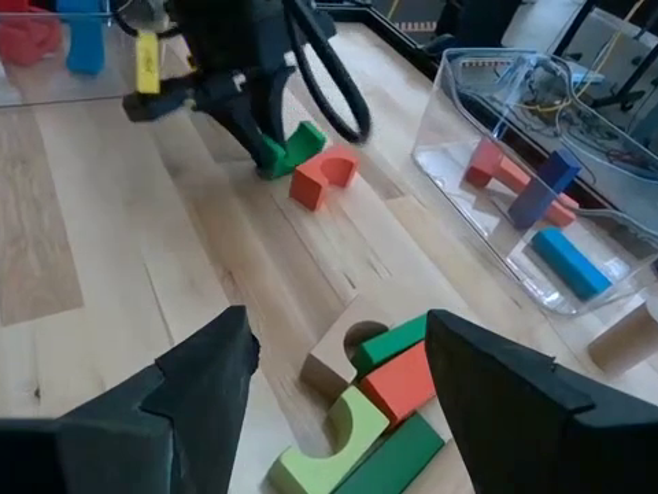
end effector to the red-orange block at pixel [329, 169] axial (mm): 303
left or right from the gripper to the blue block at pixel [555, 249]: right
the blue block at pixel [555, 249] forward separation from the gripper tips along the gripper's axis (mm): 277
